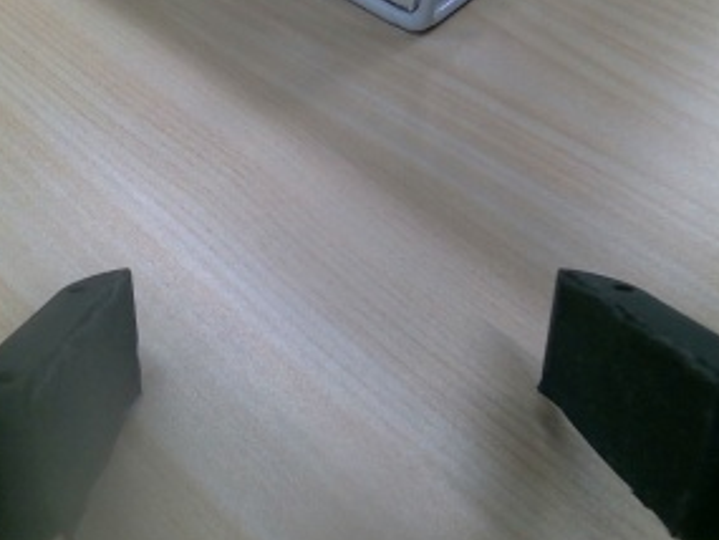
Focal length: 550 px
Guess how far the spot at pixel (182, 205) is from the lens. In centimetres, please. Round it. It's 12 centimeters away.
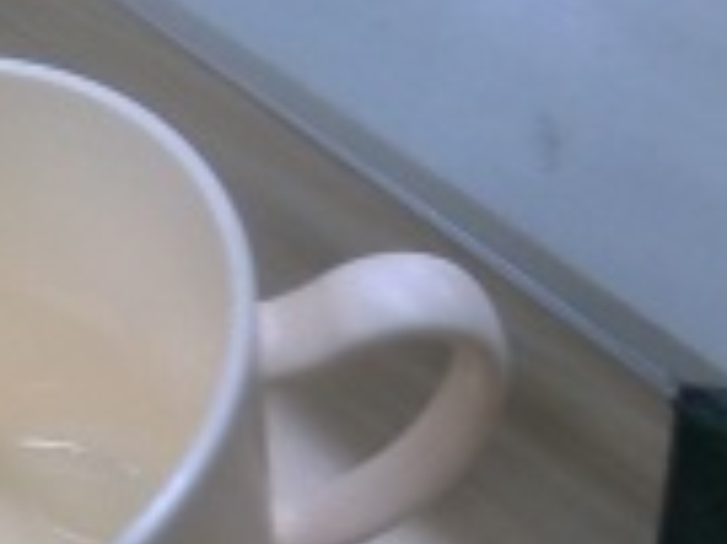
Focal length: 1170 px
Guess how far the spot at pixel (293, 131) is from the lens. In centimetres, please. Round it. It's 26 centimeters away.
